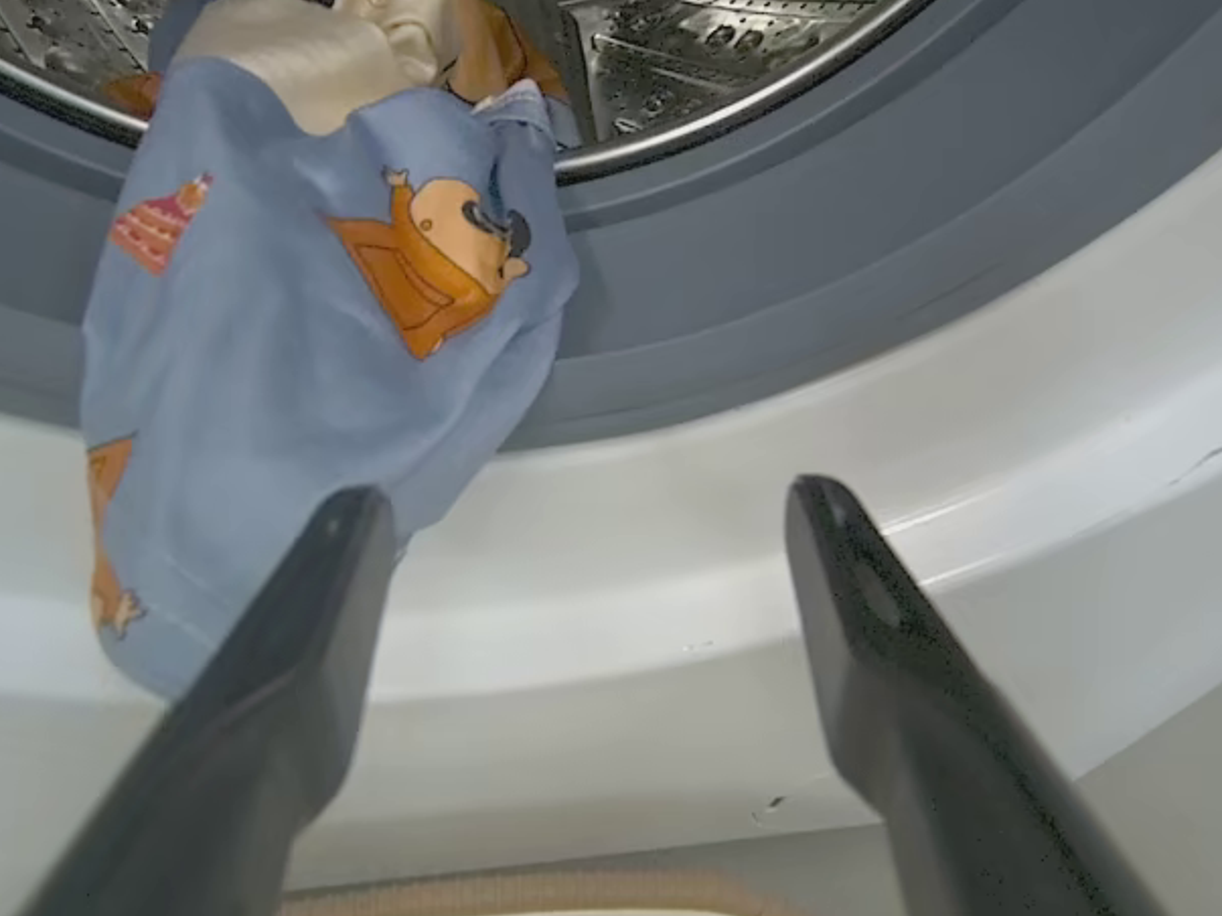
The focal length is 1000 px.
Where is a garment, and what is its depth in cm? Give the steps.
Pixel: (335, 270)
Edge pixels: (86, 370), (529, 402)
Size in the image = √((529 − 86)² + (402 − 370)²) = 444 px
Real size ≈ 7.6 cm
Depth = focal length × real size ÷ size in the image = 1000 × 7.6 ÷ 444 = 17.1 cm
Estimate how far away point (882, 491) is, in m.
0.24
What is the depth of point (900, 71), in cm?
20.3
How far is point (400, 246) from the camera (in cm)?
19.5
